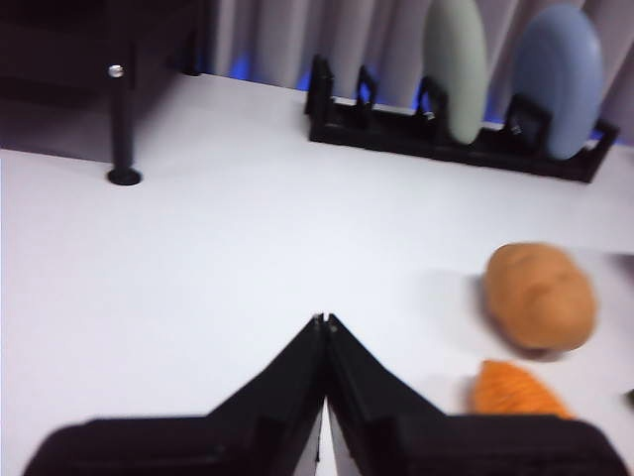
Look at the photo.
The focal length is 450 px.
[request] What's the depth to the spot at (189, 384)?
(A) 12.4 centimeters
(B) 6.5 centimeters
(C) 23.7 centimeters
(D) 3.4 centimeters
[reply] C
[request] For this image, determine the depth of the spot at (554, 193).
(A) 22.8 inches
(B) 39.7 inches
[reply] A
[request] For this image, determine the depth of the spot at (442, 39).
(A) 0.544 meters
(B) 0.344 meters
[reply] A
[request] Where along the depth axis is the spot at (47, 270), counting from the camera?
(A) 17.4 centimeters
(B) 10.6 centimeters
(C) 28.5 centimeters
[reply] C
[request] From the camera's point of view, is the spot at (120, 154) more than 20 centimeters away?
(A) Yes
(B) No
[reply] A
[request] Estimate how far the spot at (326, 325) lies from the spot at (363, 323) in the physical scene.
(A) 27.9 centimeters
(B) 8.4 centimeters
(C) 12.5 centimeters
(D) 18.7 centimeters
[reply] D
